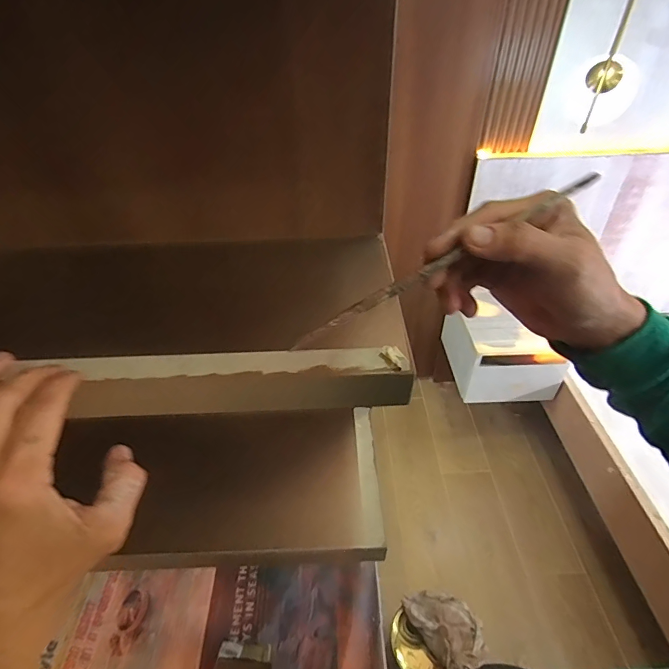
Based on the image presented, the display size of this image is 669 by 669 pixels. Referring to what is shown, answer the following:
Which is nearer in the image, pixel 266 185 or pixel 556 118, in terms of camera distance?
pixel 266 185

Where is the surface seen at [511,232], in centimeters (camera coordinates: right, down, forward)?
(9.7, -5.6, 22.5)

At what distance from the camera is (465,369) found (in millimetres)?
1498

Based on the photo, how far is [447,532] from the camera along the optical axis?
1.50m

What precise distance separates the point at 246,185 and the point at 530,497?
5.176 ft

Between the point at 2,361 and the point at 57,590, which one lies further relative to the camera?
the point at 2,361

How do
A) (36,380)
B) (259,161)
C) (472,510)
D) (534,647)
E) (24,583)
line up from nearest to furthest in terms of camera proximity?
(24,583), (36,380), (259,161), (534,647), (472,510)

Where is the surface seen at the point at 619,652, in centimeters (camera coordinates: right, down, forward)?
(80.5, 89.6, 116.3)

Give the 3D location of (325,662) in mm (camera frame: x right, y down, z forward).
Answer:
(-13, 457, 574)

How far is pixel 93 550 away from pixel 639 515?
4.782 ft

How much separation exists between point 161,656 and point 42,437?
0.54 m

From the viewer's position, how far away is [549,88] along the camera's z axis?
1.25 meters

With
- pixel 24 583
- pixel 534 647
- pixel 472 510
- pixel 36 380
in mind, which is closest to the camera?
pixel 24 583

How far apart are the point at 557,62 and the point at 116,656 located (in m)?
1.66

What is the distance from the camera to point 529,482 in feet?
5.13

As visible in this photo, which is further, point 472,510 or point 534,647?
point 472,510

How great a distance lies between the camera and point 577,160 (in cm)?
127.0

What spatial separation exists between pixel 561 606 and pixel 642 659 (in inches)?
8.59

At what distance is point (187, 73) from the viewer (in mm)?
339

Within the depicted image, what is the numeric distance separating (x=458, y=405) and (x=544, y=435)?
14.36 inches

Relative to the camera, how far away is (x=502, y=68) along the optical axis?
1163mm

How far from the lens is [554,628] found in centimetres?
125.9

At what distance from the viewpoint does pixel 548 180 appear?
133.4cm
